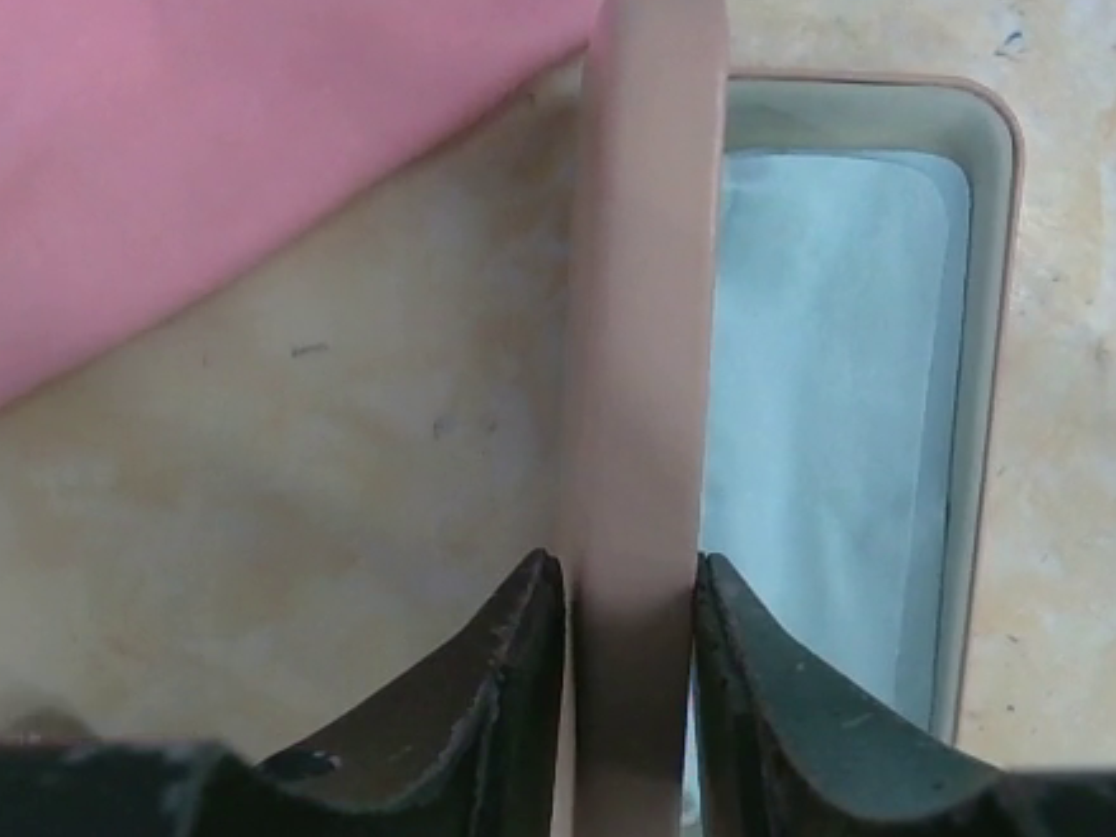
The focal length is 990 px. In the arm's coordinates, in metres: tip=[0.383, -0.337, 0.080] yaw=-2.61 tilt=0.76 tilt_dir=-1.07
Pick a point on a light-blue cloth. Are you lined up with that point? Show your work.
Light-blue cloth: pixel (843, 254)
Going straight down, the gripper lands at: (628, 580)
Error right in the picture ≈ 0.046 m
Error up in the picture ≈ 0.053 m
Picture right, in the arm's axes = (cos(yaw), sin(yaw)) = (cos(-2.61), sin(-2.61)) = (-0.862, -0.507)
Picture up, in the arm's axes = (-sin(yaw), cos(yaw)) = (0.507, -0.862)
Move = error right * picture right + error up * picture up = 0.046 * (-0.862, -0.507) + 0.053 * (0.507, -0.862) = (-0.013, -0.069) m
New position = tip + move = (0.383, -0.337) + (-0.013, -0.069) = (0.370, -0.406) m
Distance to move = sqrt((-0.013)^2 + (-0.069)^2) = 0.070 m
Lined up (within 0.02 m)? 0.070 >= 0.02, so no
